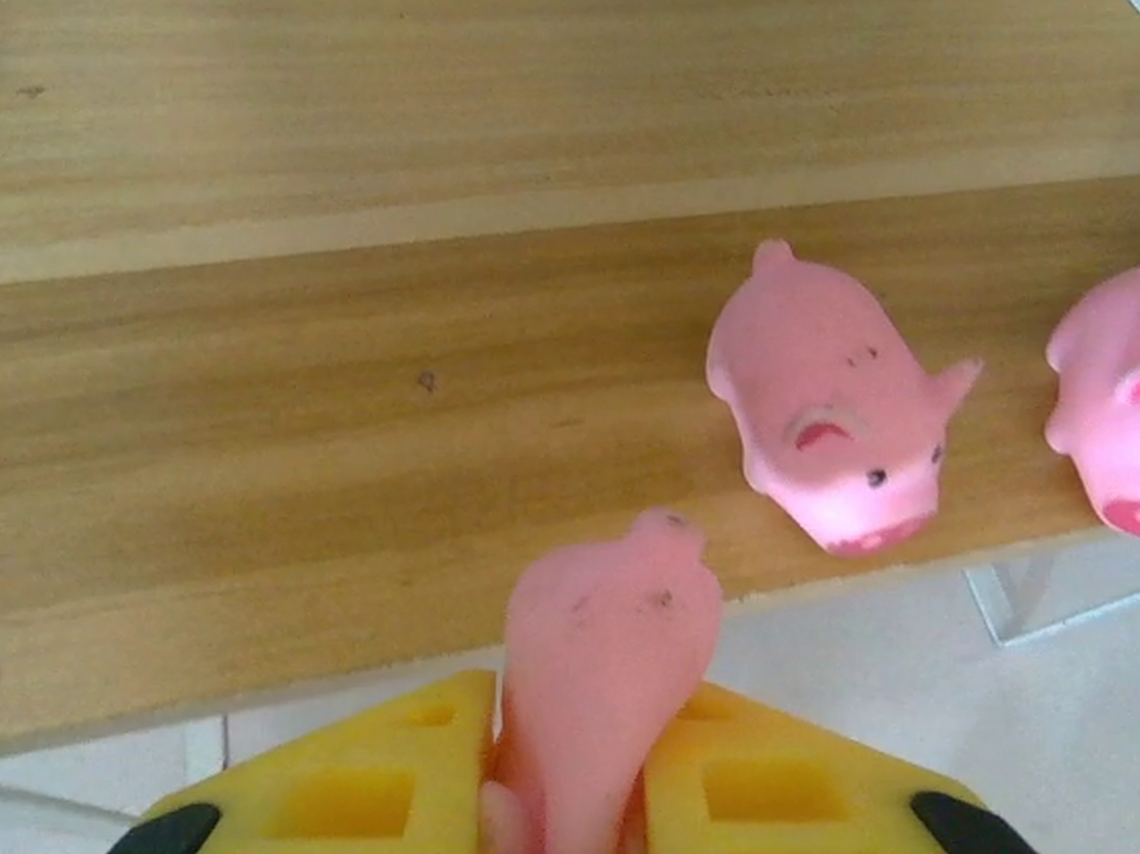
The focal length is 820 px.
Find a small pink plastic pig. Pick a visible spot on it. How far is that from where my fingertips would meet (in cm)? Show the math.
Where the fingertips would meet: at (565, 714), depth ≈ 9.4 cm
Small pink plastic pig: at (838, 411), depth ≈ 12.4 cm
Forward = object depth − fingertip depth = 12.4 − 9.4 = 3.0 cm
Right of the fingertips ≈ 4.2 cm
Down from the fingertips ≈ -3.5 cm
Straight-line distance = √(forward² + right² + down²) = √(3.0² + 4.2² + (-3.5)²) = 6.2 cm
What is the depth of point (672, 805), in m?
0.063
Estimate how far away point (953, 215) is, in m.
0.175
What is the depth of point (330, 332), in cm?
14.5
